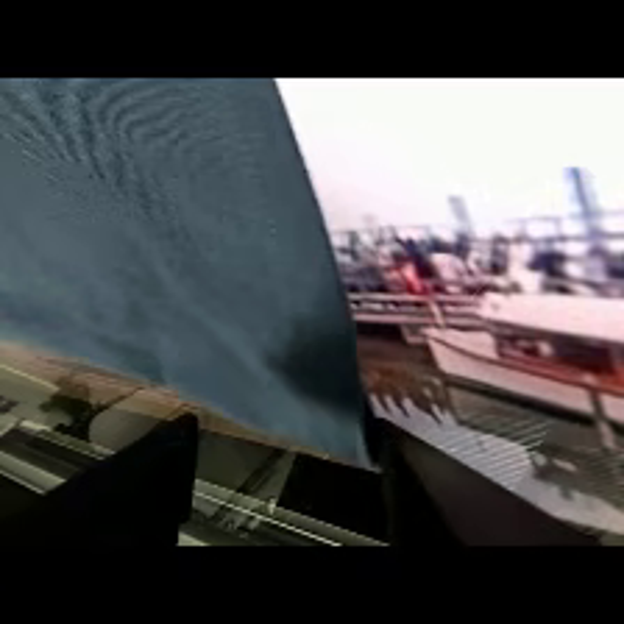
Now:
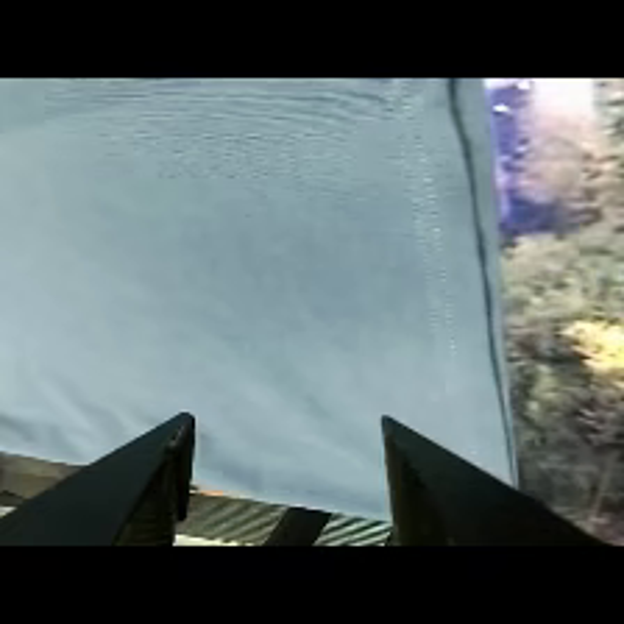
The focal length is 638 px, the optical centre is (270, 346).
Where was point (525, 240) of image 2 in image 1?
out of view
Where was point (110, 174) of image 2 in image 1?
out of view
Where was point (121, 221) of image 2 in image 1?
out of view
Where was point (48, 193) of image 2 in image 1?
out of view
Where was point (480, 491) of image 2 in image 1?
on the gripper
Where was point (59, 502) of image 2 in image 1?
on the gripper
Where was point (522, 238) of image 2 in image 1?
out of view
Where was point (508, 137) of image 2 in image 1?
out of view
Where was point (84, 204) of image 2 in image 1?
out of view
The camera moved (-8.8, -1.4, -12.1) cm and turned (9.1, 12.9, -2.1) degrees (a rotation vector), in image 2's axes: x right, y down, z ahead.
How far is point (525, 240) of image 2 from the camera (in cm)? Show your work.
Match in image 1: out of view, so can't triangulate
Depth ≈ 21.8 cm
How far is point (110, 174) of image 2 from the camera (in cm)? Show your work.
Match in image 1: out of view, so can't triangulate
Depth ≈ 29.1 cm
